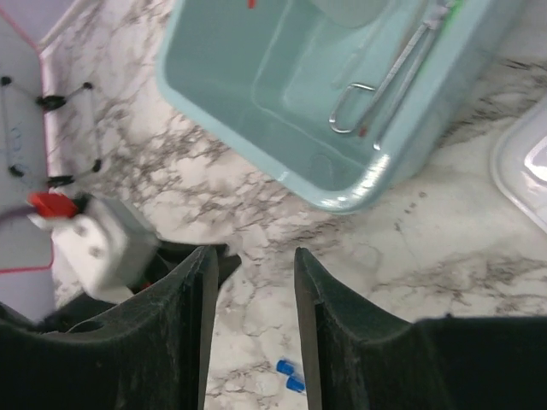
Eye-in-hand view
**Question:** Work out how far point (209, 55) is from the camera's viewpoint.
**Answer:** about 0.315 m

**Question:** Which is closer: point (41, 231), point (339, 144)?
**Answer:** point (339, 144)

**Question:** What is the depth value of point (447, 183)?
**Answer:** about 0.306 m

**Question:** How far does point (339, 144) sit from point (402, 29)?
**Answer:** about 0.111 m

